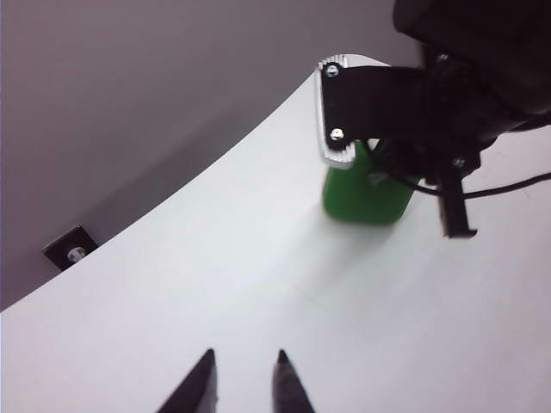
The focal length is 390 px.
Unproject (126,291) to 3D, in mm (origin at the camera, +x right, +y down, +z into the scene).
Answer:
(-162, 87, 407)

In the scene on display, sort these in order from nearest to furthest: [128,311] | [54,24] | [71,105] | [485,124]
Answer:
1. [485,124]
2. [128,311]
3. [54,24]
4. [71,105]

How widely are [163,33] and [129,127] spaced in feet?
0.63

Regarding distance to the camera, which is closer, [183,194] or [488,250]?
[488,250]

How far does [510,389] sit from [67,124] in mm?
737

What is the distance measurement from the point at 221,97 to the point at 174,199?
496 mm

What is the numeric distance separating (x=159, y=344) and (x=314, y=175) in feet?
0.84

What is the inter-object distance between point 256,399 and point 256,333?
57mm

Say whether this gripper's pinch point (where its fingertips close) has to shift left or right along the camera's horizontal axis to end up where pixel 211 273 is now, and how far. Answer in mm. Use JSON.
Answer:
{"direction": "left", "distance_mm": 66}

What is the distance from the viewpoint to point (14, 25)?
1.824 ft

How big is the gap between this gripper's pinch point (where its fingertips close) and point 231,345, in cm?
28.4

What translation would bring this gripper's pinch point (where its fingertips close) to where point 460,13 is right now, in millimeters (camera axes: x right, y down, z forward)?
(85, -121, 73)

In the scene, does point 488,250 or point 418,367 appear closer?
point 418,367

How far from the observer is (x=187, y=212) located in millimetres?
467

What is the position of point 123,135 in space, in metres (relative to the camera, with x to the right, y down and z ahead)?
(-0.318, -0.144, 0.783)

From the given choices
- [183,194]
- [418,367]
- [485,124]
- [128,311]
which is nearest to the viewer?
[485,124]

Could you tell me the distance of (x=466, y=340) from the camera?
13.57 inches

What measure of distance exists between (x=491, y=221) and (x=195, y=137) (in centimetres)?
68.2

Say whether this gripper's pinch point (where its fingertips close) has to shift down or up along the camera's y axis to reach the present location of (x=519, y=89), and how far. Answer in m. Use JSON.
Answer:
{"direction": "up", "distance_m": 0.097}

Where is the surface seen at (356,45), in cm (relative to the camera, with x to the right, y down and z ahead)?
(21.9, -48.2, 116.3)

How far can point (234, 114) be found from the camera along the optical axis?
97.2 cm

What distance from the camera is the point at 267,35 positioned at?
91.1 cm

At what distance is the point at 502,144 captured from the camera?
48.6cm

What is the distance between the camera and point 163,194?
0.94 m

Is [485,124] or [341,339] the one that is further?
[341,339]

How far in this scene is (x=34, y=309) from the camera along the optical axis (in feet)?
1.33

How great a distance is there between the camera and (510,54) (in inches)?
7.07
